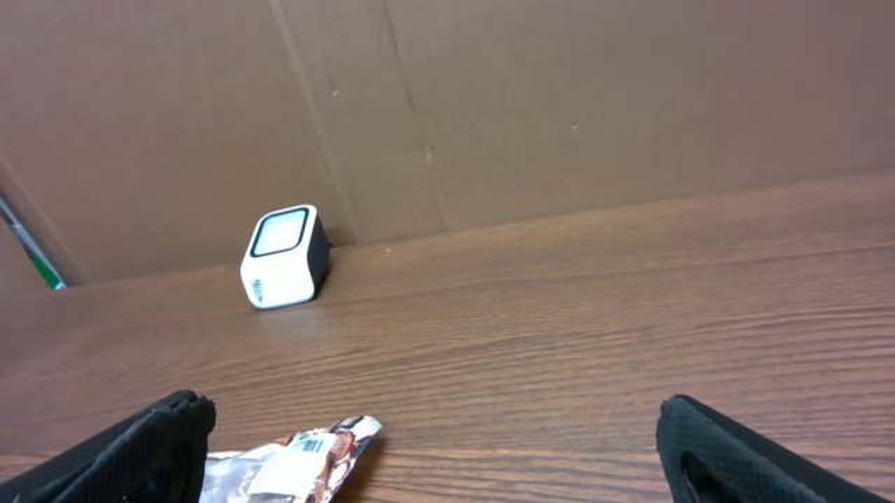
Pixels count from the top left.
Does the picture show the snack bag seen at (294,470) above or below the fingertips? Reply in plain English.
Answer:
In the picture, the snack bag seen at (294,470) is below the fingertips.
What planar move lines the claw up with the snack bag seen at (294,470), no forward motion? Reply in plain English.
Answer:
You point straight at the snack bag seen at (294,470) after moving 9.6 cm to the left and 17.7 cm down.
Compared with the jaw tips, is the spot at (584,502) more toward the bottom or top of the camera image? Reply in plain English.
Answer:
The spot at (584,502) is closer to the bottom edge than the jaw tips.
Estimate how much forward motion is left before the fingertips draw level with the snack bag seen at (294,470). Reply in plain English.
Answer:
The snack bag seen at (294,470) lies ahead of the gripper tips, along the gripper axis, by 13.1 cm.
